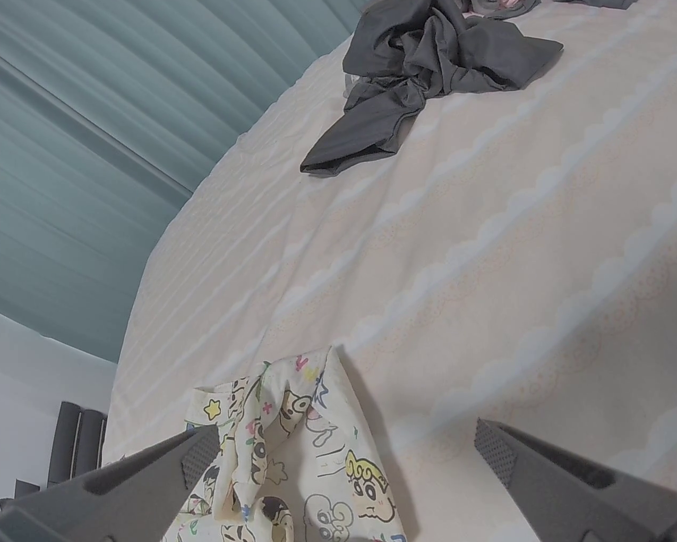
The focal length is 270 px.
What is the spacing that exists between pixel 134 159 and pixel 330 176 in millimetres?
1405

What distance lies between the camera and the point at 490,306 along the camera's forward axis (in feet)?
0.489

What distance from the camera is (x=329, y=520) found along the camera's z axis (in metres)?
0.136

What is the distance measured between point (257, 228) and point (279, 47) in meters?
1.231

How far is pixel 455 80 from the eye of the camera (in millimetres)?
256

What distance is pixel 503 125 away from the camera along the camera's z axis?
0.207 meters

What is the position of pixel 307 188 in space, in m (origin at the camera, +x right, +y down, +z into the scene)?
(-0.043, -0.113, 0.370)

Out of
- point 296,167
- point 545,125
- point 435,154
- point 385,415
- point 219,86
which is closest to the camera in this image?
point 385,415

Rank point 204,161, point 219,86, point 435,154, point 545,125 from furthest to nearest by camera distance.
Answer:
point 204,161
point 219,86
point 435,154
point 545,125

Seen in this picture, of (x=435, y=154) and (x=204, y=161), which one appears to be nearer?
(x=435, y=154)

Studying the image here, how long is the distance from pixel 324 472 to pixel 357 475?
0.033 metres

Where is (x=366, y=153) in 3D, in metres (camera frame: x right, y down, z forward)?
(0.032, -0.136, 0.306)

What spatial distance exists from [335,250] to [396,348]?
0.397 ft

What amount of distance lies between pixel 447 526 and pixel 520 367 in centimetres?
9.2

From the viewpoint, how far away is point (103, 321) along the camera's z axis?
1.635 meters

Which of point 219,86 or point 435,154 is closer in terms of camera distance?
point 435,154

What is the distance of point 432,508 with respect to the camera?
10.9 cm

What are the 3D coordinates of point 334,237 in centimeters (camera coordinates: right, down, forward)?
(-0.4, -3.4, 27.5)

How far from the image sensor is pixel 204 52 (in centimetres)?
101.2

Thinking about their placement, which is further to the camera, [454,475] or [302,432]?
[302,432]

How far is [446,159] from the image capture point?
9.07 inches

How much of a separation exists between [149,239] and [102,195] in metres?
0.378

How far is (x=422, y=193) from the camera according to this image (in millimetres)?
228
